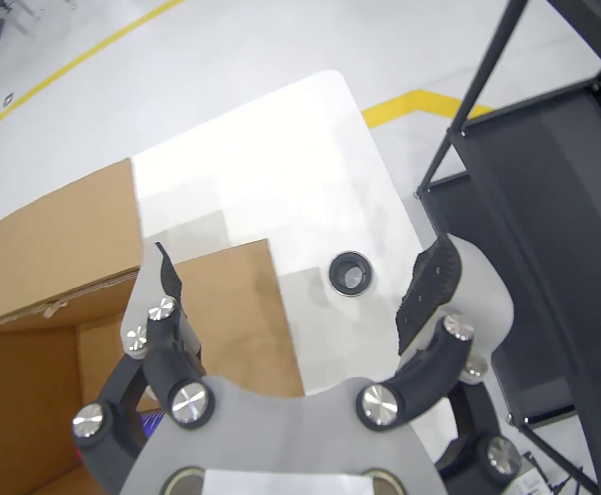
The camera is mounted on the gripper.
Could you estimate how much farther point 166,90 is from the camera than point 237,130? 89 centimeters.
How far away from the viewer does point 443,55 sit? 103 centimeters.
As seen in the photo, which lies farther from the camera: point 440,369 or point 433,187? Point 433,187.
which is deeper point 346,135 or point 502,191 Point 502,191.
